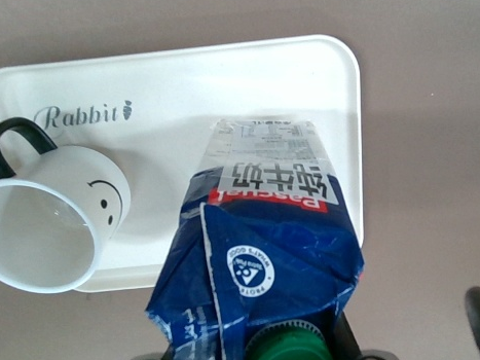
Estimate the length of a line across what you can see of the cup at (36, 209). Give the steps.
Real size ≈ 11.2 cm
Edge pixels: (3, 281), (66, 146)
Size in the image = sqrt((66 - 3)^2 + (281 - 146)^2) = 149 px
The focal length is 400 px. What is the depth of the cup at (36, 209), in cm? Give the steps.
Distance from the camera = focal length * real size / size in the image = 400 * 11.2 / 149 = 30.1 cm
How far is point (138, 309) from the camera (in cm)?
42.0
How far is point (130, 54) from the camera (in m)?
0.316
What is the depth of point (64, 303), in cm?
41.5
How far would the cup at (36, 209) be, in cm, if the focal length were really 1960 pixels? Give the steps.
Distance from the camera = focal length * real size / size in the image = 1960 * 11.2 / 149 = 147.3 cm
